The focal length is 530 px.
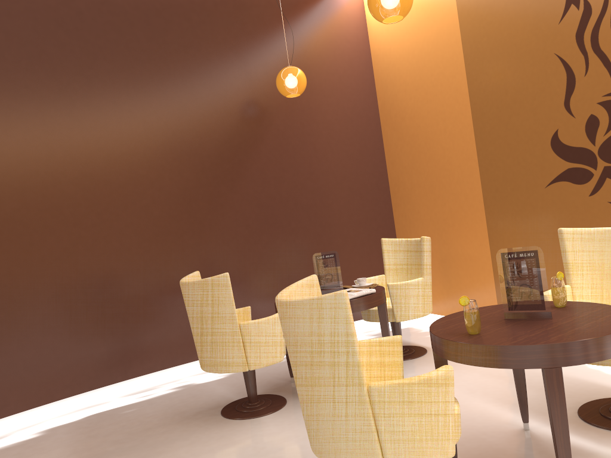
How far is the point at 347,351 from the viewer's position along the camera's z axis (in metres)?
1.82

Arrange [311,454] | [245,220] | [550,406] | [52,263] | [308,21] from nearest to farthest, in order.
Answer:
[550,406] → [311,454] → [52,263] → [245,220] → [308,21]

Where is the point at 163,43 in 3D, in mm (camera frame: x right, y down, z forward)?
(-1373, -1788, 5106)

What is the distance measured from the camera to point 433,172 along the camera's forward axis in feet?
17.6

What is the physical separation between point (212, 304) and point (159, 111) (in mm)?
2400

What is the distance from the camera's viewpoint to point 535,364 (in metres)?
2.03

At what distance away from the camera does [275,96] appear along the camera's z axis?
5.64 meters

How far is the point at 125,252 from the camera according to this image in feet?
15.7

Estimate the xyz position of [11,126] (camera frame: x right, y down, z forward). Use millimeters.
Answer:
(-2386, -829, 4288)

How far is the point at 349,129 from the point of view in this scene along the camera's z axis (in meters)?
6.00

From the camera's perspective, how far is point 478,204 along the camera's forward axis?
4832 millimetres

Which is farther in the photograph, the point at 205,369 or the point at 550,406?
the point at 205,369

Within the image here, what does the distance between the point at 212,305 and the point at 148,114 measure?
93.1 inches

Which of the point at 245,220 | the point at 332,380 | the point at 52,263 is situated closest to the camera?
the point at 332,380

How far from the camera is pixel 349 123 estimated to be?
6.00 metres

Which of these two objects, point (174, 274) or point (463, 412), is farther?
point (174, 274)

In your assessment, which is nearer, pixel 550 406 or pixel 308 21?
pixel 550 406

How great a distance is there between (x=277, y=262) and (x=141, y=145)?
1789 millimetres

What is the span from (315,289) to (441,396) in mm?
792

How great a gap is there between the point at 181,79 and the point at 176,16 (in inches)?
24.4

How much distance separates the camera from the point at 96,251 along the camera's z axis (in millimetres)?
4633

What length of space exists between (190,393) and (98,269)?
4.42ft

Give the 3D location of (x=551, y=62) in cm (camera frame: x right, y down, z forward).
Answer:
(182, -124, 392)
